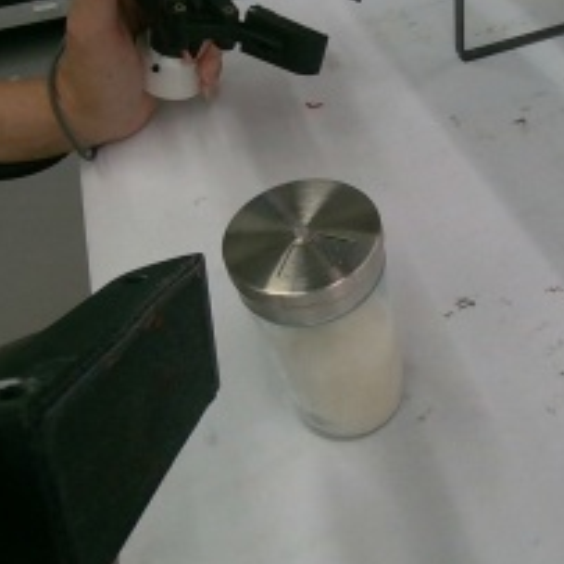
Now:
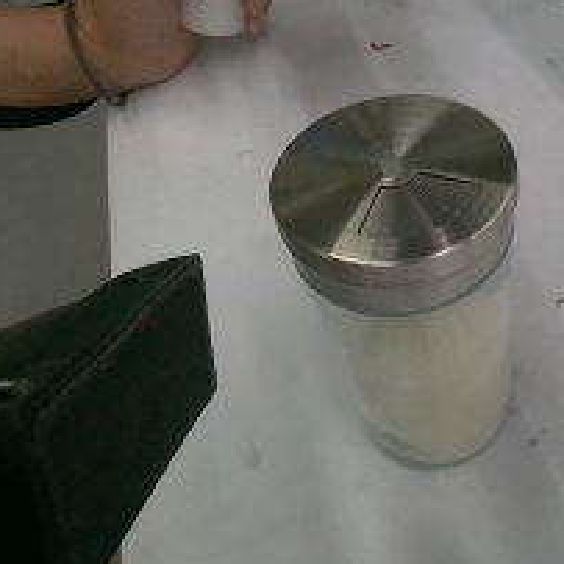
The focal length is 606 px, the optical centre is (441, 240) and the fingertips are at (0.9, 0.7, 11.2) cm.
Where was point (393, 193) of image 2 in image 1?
[302, 249]
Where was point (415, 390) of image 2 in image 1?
[327, 379]
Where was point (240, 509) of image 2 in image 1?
[202, 476]
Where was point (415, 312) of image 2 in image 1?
[319, 324]
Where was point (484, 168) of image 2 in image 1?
[361, 229]
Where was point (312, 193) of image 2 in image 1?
[249, 247]
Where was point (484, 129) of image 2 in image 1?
[360, 202]
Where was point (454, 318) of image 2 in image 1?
[347, 326]
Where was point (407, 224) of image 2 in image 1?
[313, 267]
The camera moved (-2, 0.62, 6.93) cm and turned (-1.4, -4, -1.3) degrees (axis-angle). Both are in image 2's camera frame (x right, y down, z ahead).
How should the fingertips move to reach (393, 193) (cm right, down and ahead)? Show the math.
In image 1: (302, 249)
Lens distortion: small
Corrected for the turn = (302, 249) rotated by (1.4, 4, 1.3) degrees = (346, 232)
Disparity in x = 346 - 393 = -47 px
Pixels from centre = 346 - 441 = -95 px
Depth = (focal length * move right - pixels from centre * move ahead) / disparity = (606 * (-2) - (-95) * 6.93) / (-47) = (-1212 - (-658.35)) / (-47) = -553.65 / (-47) = 11.8 cm
Right of the camera = (x - centre x) * depth / focal length = (393 - 441) * 11.8 / 606 = -0.9 cm
Down from the camera = (y - centre y) * depth / focal length = (193 - 240) * 11.8 / 606 = -0.9 cm
Offset = (right, down, depth) - fingertips = (-0.9, -0.9, 11.8) - (0.9, 0.7, 11.2) = (-1.8, -1.6, 0.6) cm
If I closed now, would that point be between the fingertips? maybe
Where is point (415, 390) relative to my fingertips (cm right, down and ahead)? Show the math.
In image 1: (327, 379)
Lens distortion: small
Corrected for the turn = (327, 379) rotated by (1.4, 4, 1.3) degrees = (368, 360)
Disparity in x = 368 - 415 = -47 px
Pixels from centre = 368 - 441 = -73 px
Depth = (focal length * move right - pixels from centre * move ahead) / disparity = (606 * (-2) - (-73) * 6.93) / (-47) = (-1212 - (-505.89)) / (-47) = -706.11 / (-47) = 15.0 cm
Right of the camera = (x - centre x) * depth / focal length = (415 - 441) * 15.0 / 606 = -0.6 cm
Down from the camera = (y - centre y) * depth / focal length = (390 - 240) * 15.0 / 606 = 3.7 cm
Offset = (right, down, depth) - fingertips = (-0.6, 3.7, 15.0) - (0.9, 0.7, 11.2) = (-1.5, 3.0, 3.8) cm
If I closed now, would that point be between the fingertips? no
